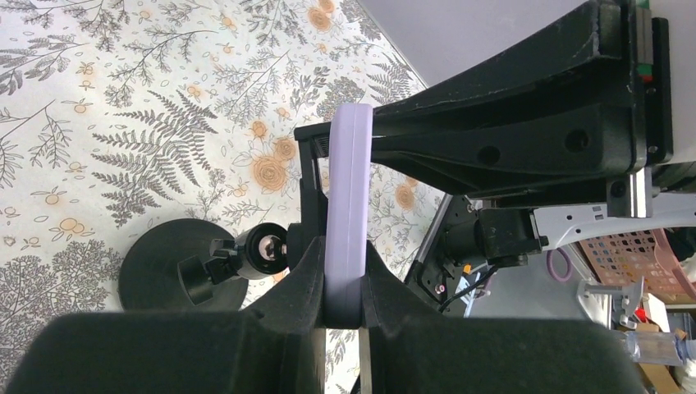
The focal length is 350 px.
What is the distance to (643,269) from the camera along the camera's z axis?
0.78m

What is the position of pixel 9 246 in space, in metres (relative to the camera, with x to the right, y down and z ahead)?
(-0.261, 0.035, 0.267)

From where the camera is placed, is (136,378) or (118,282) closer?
(136,378)

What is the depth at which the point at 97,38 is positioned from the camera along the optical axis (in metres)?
0.34

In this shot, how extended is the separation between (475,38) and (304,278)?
676 mm

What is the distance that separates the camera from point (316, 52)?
51.9cm

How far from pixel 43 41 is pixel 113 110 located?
0.08 metres

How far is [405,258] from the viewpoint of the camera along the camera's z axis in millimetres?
510

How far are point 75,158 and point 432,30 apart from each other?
1.991 feet

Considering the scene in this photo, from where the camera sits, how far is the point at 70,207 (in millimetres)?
296

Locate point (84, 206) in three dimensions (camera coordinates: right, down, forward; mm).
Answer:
(-229, 5, 302)

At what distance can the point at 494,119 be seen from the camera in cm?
15.2

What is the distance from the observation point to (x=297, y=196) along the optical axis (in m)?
0.43

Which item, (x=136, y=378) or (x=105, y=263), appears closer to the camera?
(x=136, y=378)

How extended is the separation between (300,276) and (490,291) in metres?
0.57

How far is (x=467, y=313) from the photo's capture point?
549mm

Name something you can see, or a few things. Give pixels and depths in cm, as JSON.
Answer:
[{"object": "phone", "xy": [348, 205], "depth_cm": 10.5}]

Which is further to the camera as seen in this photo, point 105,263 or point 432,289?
point 432,289
